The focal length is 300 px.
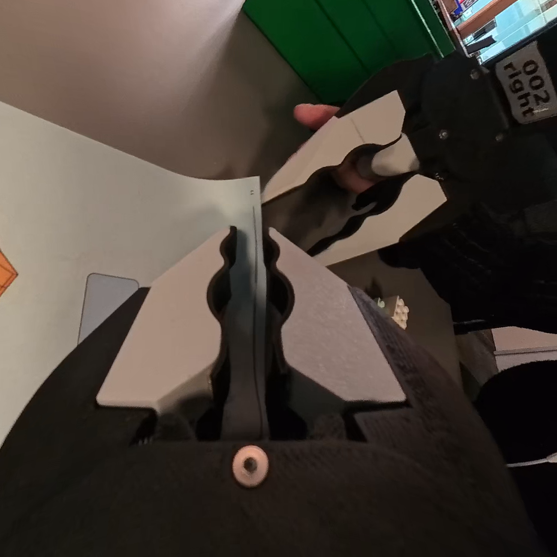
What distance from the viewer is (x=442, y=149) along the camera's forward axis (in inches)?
7.14

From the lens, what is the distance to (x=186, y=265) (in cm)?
10.3

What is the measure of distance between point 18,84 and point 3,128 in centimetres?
2.3

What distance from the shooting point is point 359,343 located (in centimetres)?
8.0

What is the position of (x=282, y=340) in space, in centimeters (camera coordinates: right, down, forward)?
(0.1, 1.6, 7.9)

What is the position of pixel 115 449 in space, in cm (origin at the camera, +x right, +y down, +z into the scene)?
(-3.0, 3.1, 5.5)

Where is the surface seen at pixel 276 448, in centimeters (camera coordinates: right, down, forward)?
(-0.1, 2.9, 5.5)

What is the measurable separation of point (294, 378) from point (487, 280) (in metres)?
0.33

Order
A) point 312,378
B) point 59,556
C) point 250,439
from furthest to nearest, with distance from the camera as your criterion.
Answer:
point 250,439
point 312,378
point 59,556

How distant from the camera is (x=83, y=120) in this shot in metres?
0.12

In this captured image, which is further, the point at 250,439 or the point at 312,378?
the point at 250,439

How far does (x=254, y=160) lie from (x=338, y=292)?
0.461ft

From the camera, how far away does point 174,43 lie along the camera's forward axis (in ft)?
0.58

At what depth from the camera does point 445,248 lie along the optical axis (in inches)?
12.63

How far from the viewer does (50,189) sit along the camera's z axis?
4.17 inches

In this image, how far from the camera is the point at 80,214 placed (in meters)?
0.11

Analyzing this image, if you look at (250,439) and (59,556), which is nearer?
(59,556)

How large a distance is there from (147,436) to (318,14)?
314mm

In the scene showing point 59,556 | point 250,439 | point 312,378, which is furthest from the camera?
point 250,439

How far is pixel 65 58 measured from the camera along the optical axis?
0.406 feet

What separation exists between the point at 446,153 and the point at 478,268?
7.40 inches

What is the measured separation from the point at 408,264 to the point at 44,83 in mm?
329
